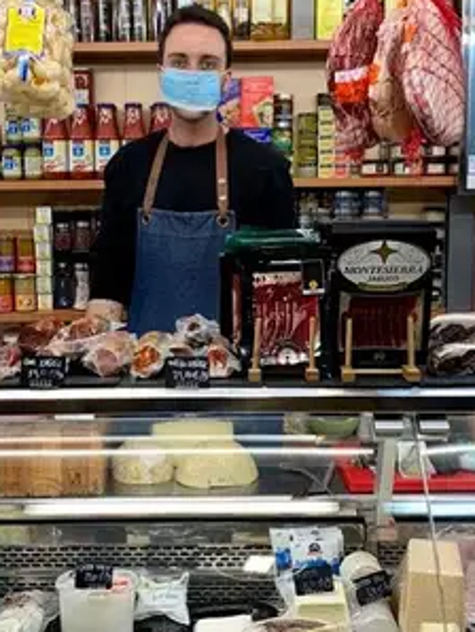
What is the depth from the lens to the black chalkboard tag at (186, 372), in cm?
177.9
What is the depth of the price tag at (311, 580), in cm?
202.5
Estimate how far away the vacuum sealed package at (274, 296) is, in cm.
178.5
